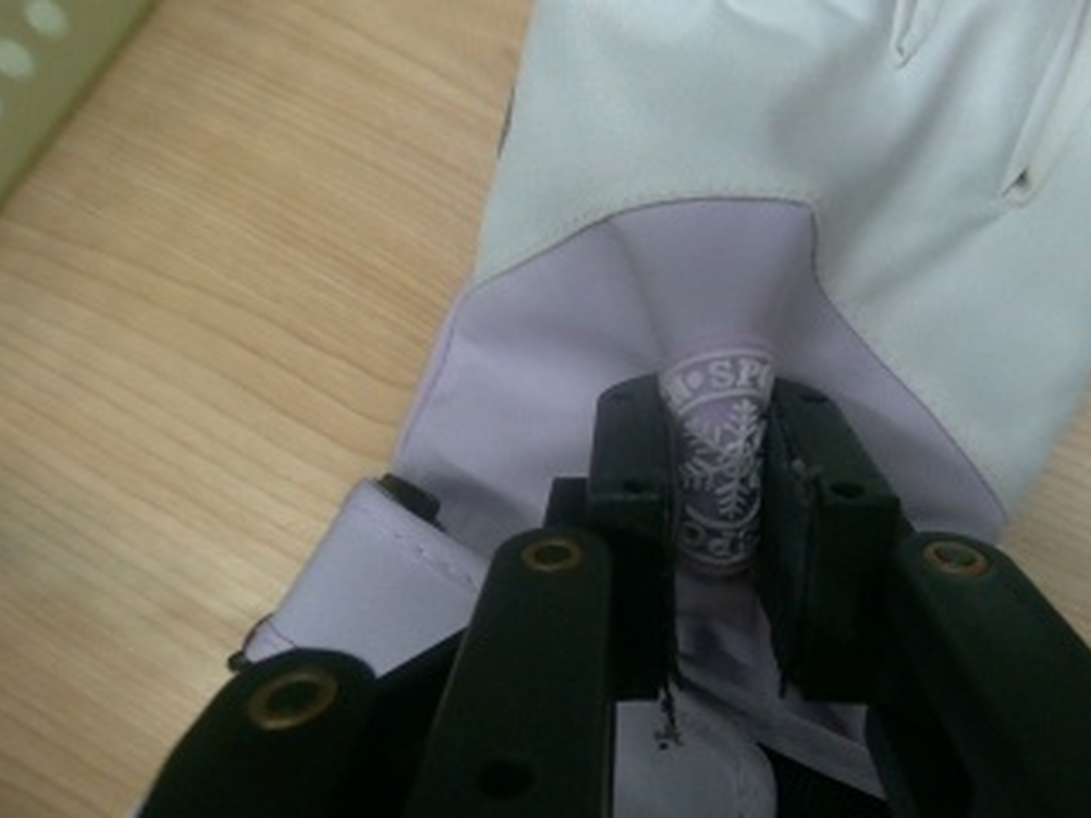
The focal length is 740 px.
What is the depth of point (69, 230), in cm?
21.1
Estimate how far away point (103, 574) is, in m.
0.184
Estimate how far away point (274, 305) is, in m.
0.197
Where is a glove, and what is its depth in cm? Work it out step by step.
Location: (912, 250)
Endpoints: (487, 207), (1044, 456)
Span in pixels = √((1044 - 487)² + (456 - 207)²) = 610 px
Physical span ≈ 8.9 cm
Depth = focal length × physical span / span in pixels = 740 × 8.9 / 610 = 10.8 cm
